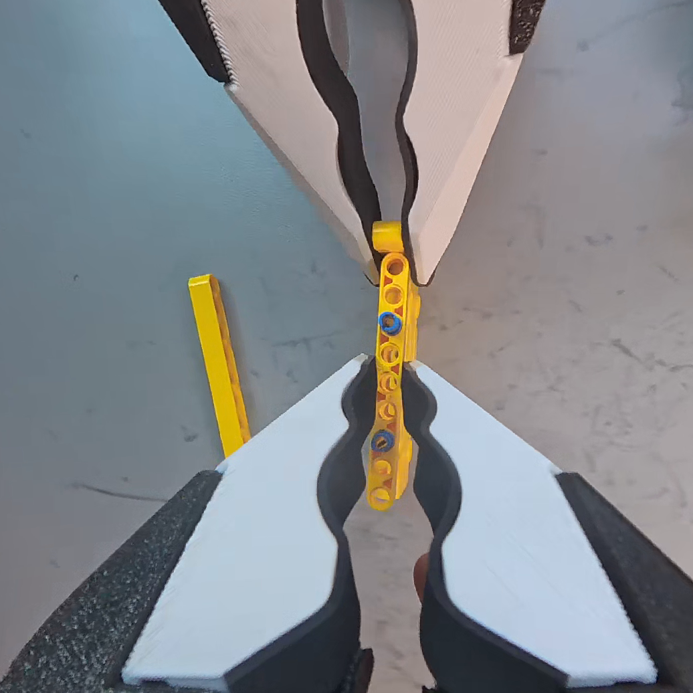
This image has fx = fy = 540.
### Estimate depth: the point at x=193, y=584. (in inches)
3

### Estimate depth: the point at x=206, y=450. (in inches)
8

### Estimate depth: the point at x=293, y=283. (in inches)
8

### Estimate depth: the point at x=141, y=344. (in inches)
8

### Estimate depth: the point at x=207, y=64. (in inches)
5

